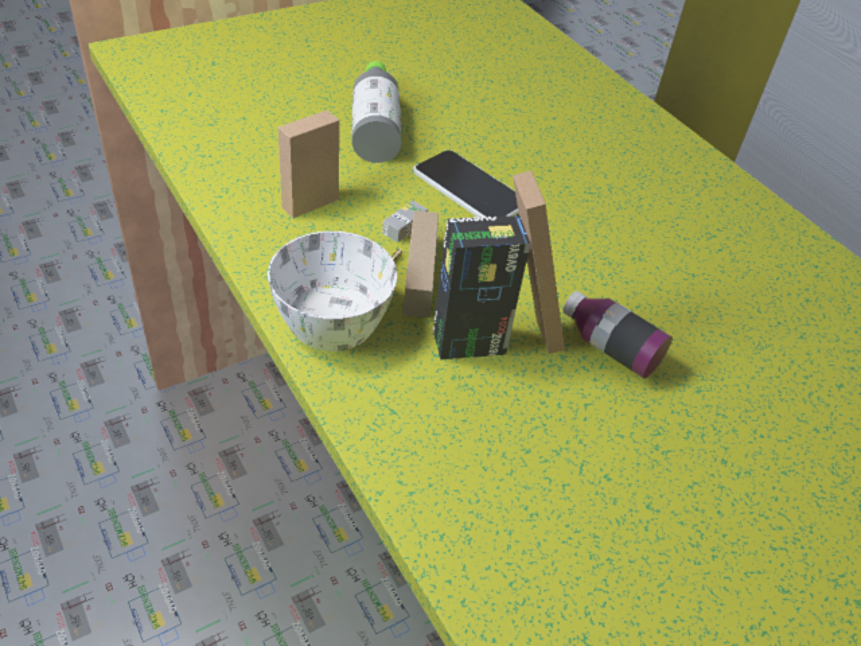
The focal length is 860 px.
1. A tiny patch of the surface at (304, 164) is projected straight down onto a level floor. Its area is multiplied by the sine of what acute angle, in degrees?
0
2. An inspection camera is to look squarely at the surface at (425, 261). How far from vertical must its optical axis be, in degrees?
0
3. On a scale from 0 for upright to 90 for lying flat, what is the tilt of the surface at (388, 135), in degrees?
1
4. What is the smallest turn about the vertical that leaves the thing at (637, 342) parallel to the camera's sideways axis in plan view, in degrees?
42
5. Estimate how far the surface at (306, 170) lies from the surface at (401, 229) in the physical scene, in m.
0.138
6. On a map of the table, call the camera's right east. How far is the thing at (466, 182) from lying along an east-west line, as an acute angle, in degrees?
46
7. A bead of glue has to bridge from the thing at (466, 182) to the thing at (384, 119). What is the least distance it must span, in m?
0.029
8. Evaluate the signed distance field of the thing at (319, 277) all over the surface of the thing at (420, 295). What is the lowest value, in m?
0.017
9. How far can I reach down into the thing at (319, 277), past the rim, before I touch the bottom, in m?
0.066
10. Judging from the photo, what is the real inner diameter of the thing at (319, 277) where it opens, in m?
0.135
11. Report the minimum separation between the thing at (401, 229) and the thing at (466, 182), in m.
0.059
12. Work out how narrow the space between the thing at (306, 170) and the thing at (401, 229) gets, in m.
0.086
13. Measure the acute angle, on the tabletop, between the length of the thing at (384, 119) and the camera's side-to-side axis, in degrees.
87
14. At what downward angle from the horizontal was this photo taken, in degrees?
46
